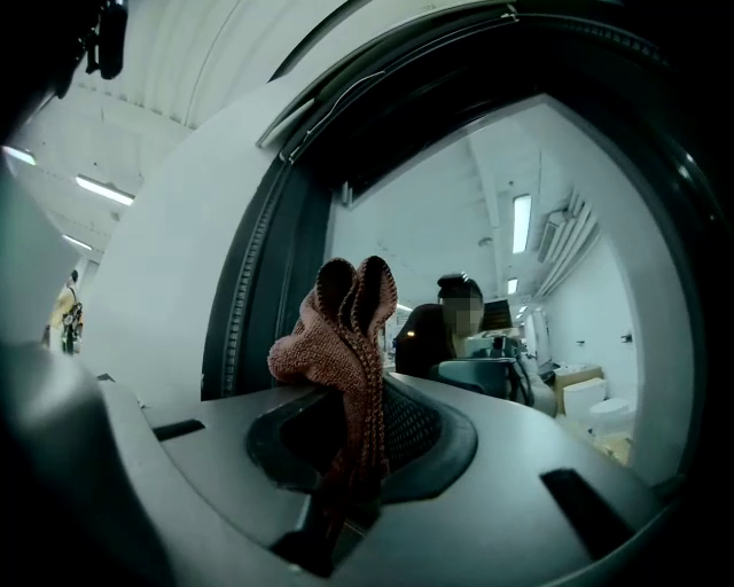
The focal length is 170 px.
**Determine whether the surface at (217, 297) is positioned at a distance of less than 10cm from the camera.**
no

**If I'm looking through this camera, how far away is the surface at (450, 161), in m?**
The depth is 1.316m.

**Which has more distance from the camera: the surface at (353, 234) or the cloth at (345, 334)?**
The surface at (353, 234) is the farther one.

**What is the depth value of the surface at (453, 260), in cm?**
Close to 296.7cm.

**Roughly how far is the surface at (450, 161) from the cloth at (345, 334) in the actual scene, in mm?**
It comes to 1914mm.

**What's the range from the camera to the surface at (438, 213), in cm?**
197.8cm or so.

